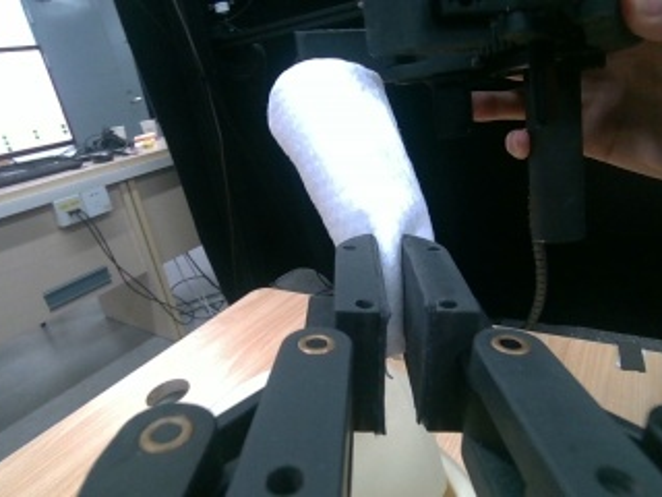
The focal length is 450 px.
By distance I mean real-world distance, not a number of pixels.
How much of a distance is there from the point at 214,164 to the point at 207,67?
29.9 cm

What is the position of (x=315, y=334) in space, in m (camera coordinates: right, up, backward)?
(-0.002, -0.014, -0.073)

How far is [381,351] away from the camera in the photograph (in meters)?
0.078

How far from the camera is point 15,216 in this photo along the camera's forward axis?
1.322 meters

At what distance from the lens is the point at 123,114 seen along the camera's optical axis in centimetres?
398.5

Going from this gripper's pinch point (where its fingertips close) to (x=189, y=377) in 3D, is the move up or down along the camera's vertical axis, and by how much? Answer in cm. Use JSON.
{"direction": "down", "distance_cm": 14.9}

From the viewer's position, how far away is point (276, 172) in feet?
5.084

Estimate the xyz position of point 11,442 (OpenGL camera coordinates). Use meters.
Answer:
(-0.970, -0.588, -1.375)

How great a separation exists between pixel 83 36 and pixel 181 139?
303.1cm

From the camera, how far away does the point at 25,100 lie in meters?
1.562

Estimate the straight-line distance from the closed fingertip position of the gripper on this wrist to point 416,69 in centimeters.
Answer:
12.6

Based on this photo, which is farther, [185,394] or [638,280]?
[638,280]

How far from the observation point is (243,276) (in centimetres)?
163.7

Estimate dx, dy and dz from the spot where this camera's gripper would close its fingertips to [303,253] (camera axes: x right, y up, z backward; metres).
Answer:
(-0.116, -0.012, -1.569)

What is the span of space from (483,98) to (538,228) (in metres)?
0.071

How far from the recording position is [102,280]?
1540mm

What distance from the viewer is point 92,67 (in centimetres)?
374.4

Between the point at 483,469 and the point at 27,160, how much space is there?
196.9 centimetres

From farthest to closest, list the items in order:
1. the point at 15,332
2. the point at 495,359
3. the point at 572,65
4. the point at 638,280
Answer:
the point at 15,332 > the point at 638,280 > the point at 572,65 > the point at 495,359

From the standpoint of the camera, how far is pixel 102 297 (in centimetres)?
200.7

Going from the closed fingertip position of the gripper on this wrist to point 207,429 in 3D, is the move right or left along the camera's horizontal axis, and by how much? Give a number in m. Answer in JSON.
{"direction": "left", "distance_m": 0.028}

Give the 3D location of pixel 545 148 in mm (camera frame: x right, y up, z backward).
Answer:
(95, 44, -196)

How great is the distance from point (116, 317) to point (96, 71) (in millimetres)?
2691

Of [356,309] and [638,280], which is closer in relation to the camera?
[356,309]

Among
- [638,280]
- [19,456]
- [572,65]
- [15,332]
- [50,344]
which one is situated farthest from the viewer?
[50,344]

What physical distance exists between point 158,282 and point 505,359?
1770 mm

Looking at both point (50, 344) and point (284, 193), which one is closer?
point (284, 193)
